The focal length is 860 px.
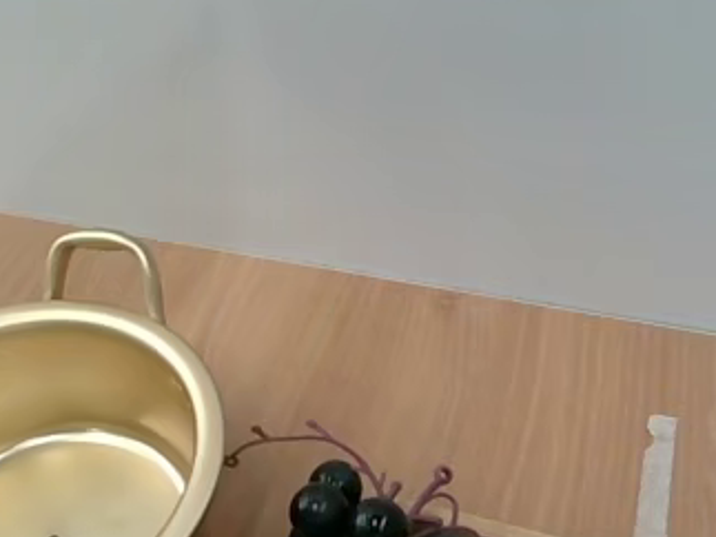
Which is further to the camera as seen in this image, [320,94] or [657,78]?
[320,94]

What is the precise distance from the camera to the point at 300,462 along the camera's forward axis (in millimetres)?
377

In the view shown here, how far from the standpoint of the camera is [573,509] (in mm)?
353

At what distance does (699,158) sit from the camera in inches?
14.47

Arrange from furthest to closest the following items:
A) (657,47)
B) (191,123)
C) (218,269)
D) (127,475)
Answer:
(218,269), (191,123), (127,475), (657,47)

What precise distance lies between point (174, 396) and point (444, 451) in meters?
0.122

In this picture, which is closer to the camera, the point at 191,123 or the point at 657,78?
the point at 657,78

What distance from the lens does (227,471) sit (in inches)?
14.75

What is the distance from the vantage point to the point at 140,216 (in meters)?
0.494

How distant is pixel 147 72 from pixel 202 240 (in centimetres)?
10.5

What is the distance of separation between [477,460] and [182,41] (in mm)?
234

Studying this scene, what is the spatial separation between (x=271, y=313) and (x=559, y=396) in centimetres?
15.2

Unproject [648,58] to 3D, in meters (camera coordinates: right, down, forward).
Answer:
(0.111, -0.080, 0.347)

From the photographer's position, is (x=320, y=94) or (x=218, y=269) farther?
(x=218, y=269)

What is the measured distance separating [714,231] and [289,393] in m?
0.204

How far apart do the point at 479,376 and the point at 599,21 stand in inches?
6.44

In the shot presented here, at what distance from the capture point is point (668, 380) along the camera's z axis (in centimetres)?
40.3

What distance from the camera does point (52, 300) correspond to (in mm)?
357

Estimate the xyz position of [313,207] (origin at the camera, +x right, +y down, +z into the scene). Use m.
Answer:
(-0.024, -0.031, 0.451)

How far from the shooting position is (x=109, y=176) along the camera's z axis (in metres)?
0.480

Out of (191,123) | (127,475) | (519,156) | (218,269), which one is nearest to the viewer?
(127,475)

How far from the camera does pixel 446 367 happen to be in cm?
41.7

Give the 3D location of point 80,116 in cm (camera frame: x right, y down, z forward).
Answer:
(-14.7, -8.0, 45.8)
